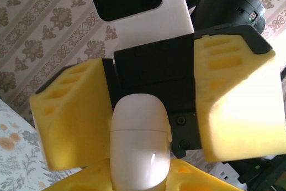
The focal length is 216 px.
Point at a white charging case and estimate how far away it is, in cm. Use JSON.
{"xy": [139, 159], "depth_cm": 6.7}
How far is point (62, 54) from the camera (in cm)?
67.4
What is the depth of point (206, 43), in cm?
9.7
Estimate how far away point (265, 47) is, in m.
0.073
